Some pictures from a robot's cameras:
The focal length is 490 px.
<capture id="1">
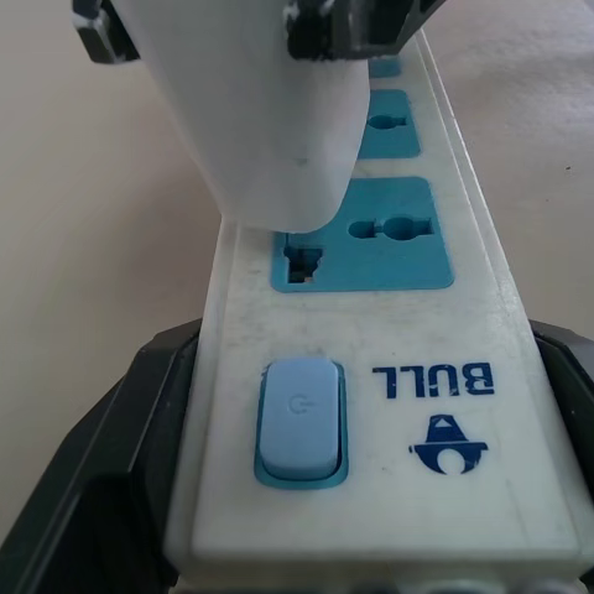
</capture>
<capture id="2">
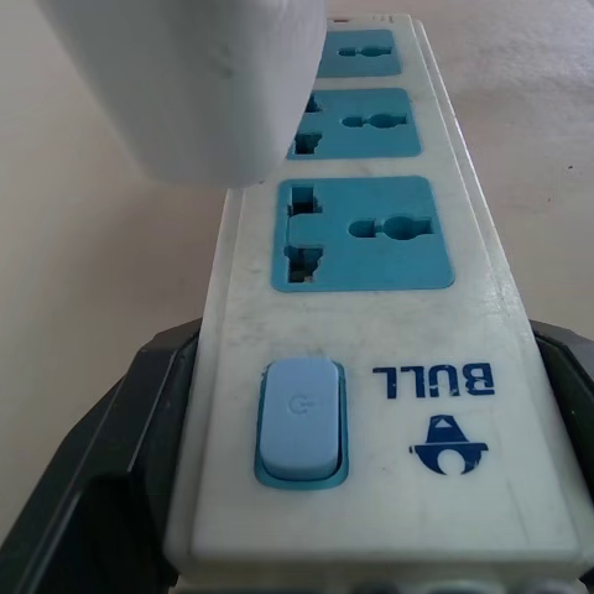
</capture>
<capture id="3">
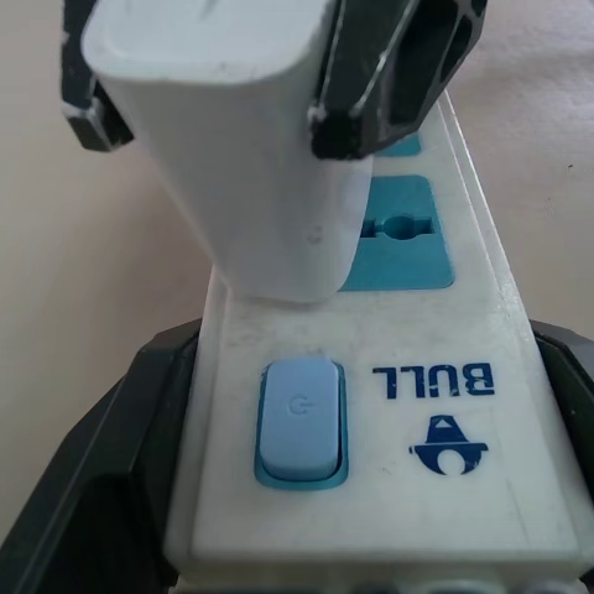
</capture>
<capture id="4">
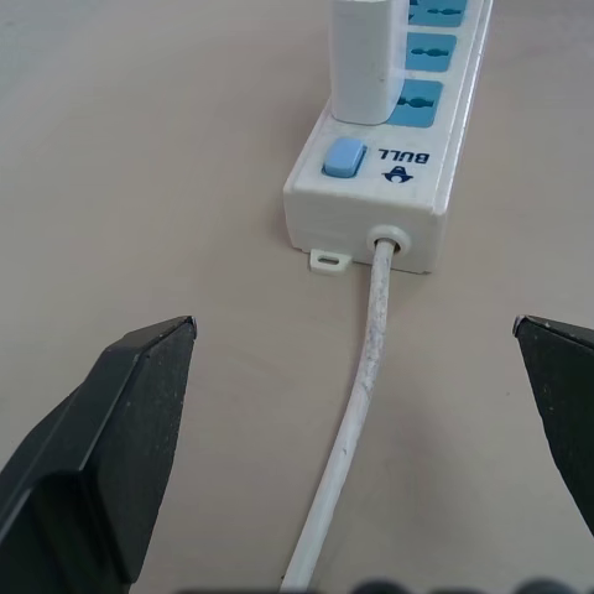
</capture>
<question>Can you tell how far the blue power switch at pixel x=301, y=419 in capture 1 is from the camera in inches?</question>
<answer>Roughly 2.7 inches</answer>
